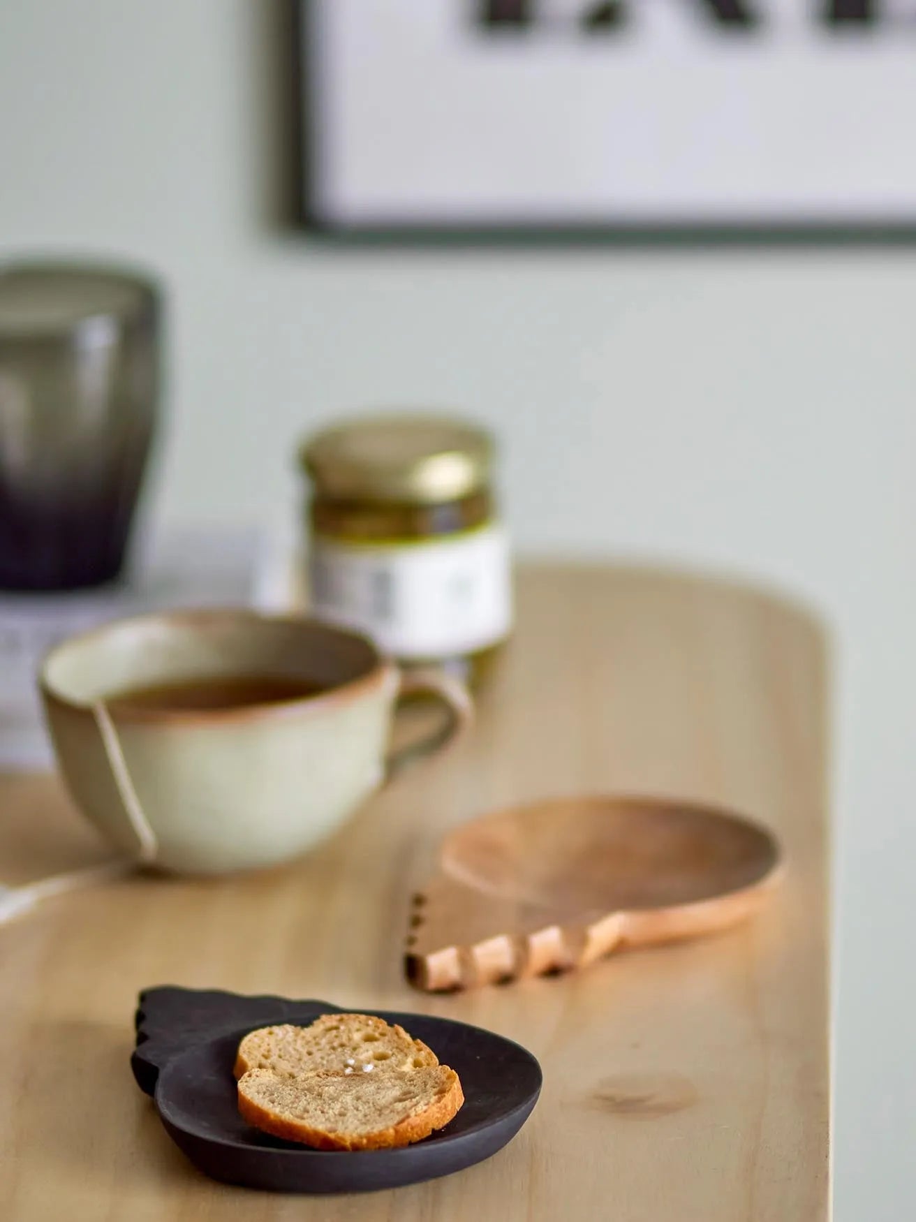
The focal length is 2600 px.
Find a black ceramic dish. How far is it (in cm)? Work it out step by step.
Location: (288, 1167)
Endpoints: (135, 1072), (526, 1116)
Size in pixels = √((526 - 135)² + (1116 - 1072)²) = 393 px
True size ≈ 9.9 cm
Depth = focal length · true size / size in pixels = 2600 · 9.9 / 393 = 65.5 cm
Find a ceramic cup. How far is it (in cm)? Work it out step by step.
Location: (230, 749)
Endpoints: (54, 742), (468, 720)
Size in pixels = √((468 - 54)² + (742 - 720)²) = 415 px
True size ≈ 12.4 cm
Depth = focal length · true size / size in pixels = 2600 · 12.4 / 415 = 77.7 cm
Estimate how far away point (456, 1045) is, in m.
0.68
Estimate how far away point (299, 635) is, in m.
0.84
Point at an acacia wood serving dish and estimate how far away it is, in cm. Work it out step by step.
Location: (581, 885)
Endpoints: (413, 925), (776, 841)
Size in pixels = √((776 - 413)² + (925 - 841)²) = 373 px
True size ≈ 11.2 cm
Depth = focal length · true size / size in pixels = 2600 · 11.2 / 373 = 78.1 cm
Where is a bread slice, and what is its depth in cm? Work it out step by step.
Location: (350, 1106)
Endpoints: (238, 1106), (463, 1101)
Size in pixels = √((463 - 238)² + (1106 - 1101)²) = 225 px
True size ≈ 5.5 cm
Depth = focal length · true size / size in pixels = 2600 · 5.5 / 225 = 63.6 cm
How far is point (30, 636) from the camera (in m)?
0.94
